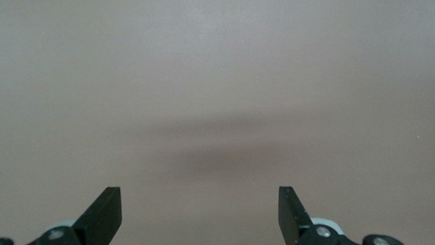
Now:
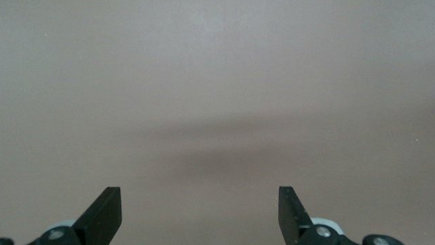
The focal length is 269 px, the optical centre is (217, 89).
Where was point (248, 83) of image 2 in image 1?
[248, 80]
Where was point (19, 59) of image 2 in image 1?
[16, 58]
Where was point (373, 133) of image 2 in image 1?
[375, 130]
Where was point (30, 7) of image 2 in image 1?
[26, 4]
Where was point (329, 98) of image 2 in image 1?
[329, 95]
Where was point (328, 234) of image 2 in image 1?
on the gripper
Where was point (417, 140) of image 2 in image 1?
[419, 136]
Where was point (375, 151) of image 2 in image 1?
[376, 148]
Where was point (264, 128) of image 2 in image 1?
[264, 125]
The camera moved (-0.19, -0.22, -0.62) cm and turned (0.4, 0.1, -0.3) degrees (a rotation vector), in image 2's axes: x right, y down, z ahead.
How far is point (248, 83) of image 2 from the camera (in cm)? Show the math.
Same point in image 1: (248, 80)
Lens distortion: small
Without the rotation = (248, 80) rotated by (-0.4, -0.1, 0.3) degrees = (248, 82)
Disparity in y = 82 - 83 = -1 px, too small to triangulate
Depth ≈ 57.9 cm
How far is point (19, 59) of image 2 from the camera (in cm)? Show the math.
Same point in image 1: (16, 58)
Lens distortion: small
Without the rotation = (16, 58) rotated by (-0.4, -0.1, 0.3) degrees = (16, 59)
Disparity in x = 16 - 19 = -3 px, too small to triangulate
Depth ≈ 56.7 cm
